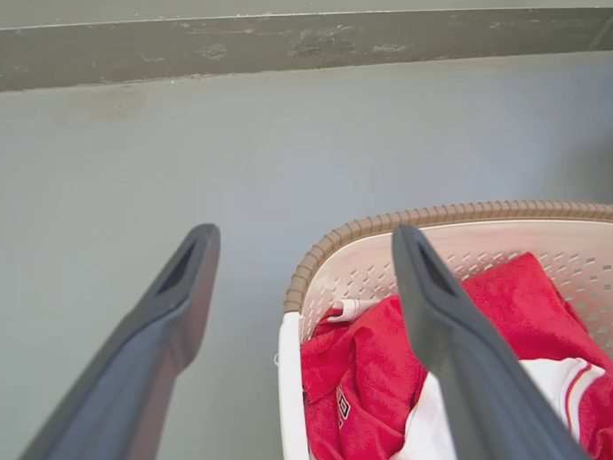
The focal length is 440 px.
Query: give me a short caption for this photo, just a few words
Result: gripper over a basket of red and white clothes
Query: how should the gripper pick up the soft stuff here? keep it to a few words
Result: pinch a fold and lift gently
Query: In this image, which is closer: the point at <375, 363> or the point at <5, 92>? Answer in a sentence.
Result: Between the point at <375, 363> and the point at <5, 92>, the one closer to the camera is the point at <375, 363>.
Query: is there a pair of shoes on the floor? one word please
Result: no
